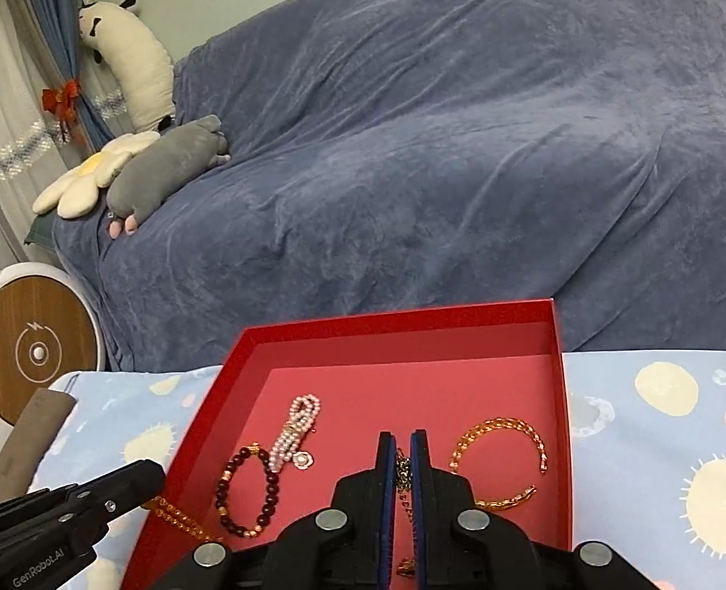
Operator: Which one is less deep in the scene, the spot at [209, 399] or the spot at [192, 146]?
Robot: The spot at [209, 399]
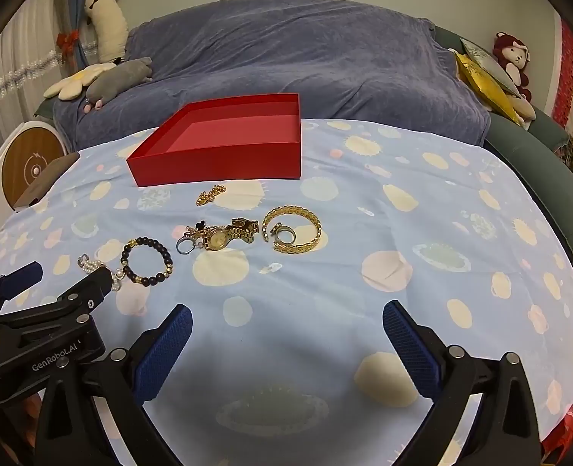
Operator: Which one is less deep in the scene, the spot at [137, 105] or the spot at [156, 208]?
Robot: The spot at [156, 208]
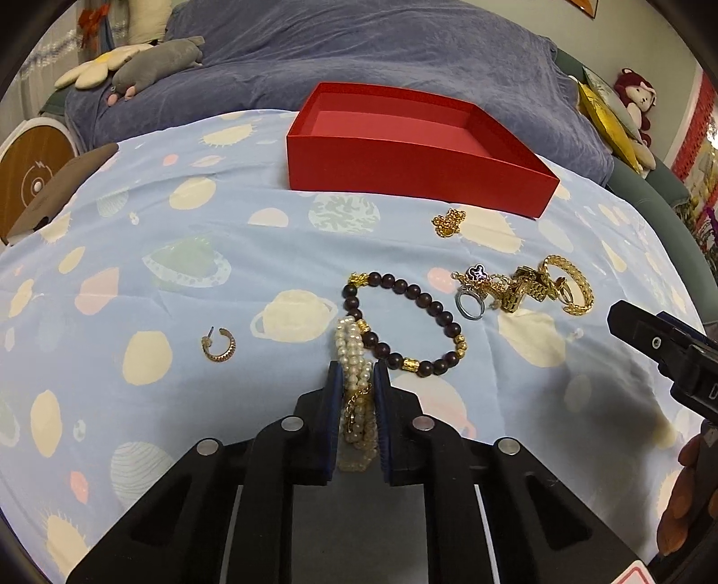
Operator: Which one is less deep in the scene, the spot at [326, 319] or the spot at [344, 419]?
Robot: The spot at [344, 419]
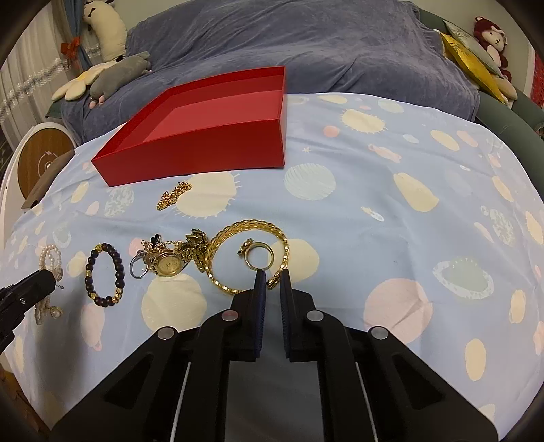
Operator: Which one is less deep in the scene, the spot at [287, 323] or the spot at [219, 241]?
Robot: The spot at [287, 323]
